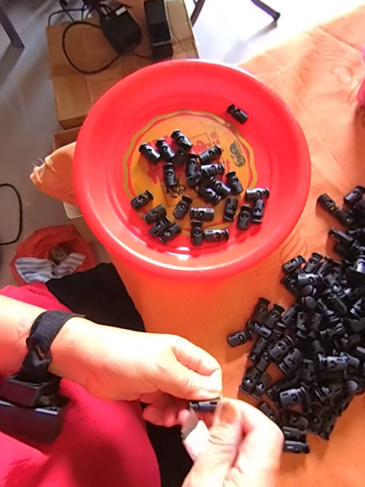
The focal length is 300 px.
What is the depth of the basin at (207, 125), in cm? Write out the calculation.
Opposite edges: (73, 169), (311, 169)
Real span ~ 27.9 cm
Span in pixels = 311 - 73 = 238 px
Depth = focal length * real span / span in pixels = 300 * 27.9 / 238 = 35.2 cm
